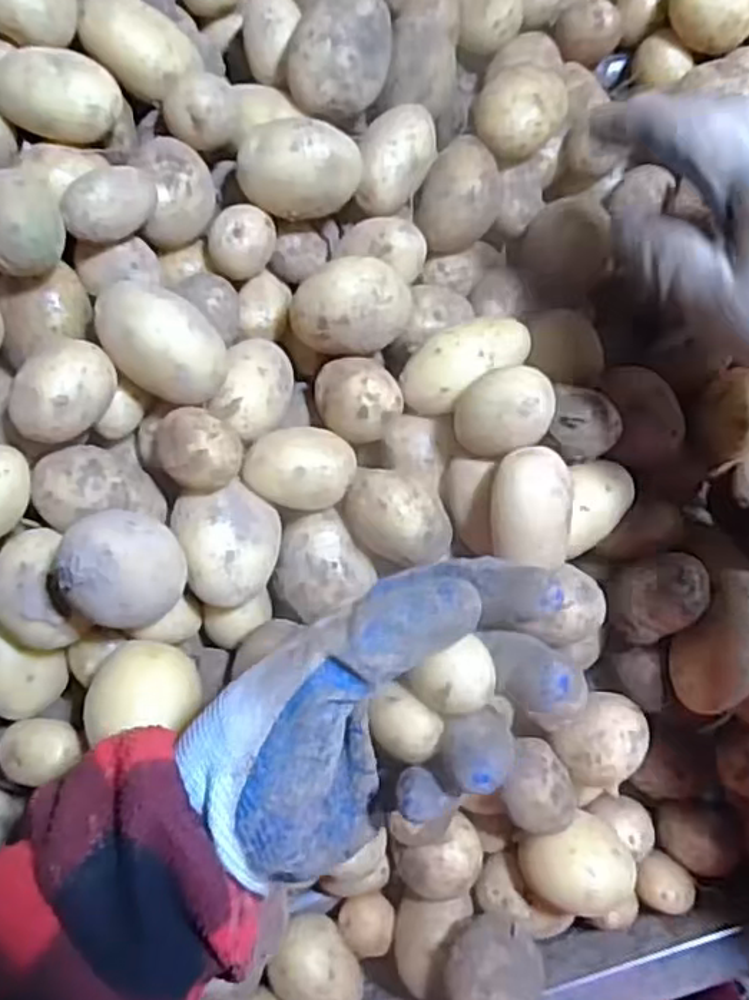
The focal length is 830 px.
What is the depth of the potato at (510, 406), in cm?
36.5
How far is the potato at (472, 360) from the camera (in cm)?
39.3
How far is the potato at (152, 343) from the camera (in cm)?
35.3
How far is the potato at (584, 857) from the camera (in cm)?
40.6
